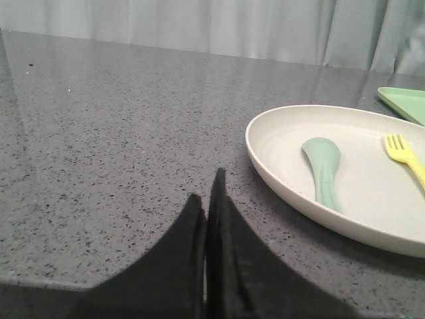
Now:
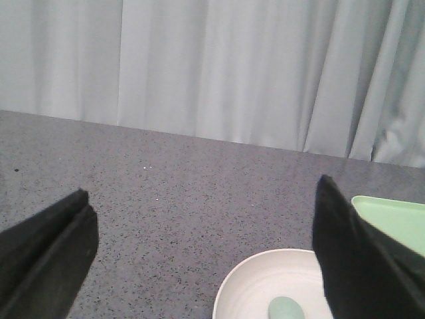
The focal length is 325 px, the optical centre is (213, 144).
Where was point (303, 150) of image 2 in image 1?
[322, 64]
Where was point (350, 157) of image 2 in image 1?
[372, 69]
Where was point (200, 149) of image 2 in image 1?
[215, 62]
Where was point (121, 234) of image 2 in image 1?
[143, 105]
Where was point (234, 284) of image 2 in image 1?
[264, 127]
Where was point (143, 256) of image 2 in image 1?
[167, 118]
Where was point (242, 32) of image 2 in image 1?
out of view
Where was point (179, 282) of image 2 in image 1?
[206, 134]
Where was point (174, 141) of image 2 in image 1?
[189, 56]
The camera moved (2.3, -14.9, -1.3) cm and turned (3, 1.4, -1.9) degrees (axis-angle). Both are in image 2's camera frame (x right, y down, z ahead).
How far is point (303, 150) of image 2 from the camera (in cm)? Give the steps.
Same point in image 1: (322, 64)
Lens distortion: small
Without the rotation = (322, 64) rotated by (-3, -1.4, 1.9) degrees = (314, 86)
Parallax in y = 86 - 150 = -64 px
Pixels from centre = 86 - 144 = -58 px
Depth = (focal length * move down - pixels from centre * move ahead) / parallax = (325 * (-14.9) - (-58) * (-1.3)) / (-64) = (-4842.5 - 75.4) / (-64) = -4917.9 / (-64) = 76.8 cm
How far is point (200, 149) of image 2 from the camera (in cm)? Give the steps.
Same point in image 1: (215, 62)
Lens distortion: small
Without the rotation = (215, 62) rotated by (-3, -1.4, 1.9) degrees = (209, 80)
Parallax in y = 80 - 149 = -69 px
Pixels from centre = 80 - 144 = -64 px
Depth = (focal length * move down - pixels from centre * move ahead) / parallax = (325 * (-14.9) - (-64) * (-1.3)) / (-69) = (-4842.5 - 83.2) / (-69) = -4925.7 / (-69) = 71.4 cm
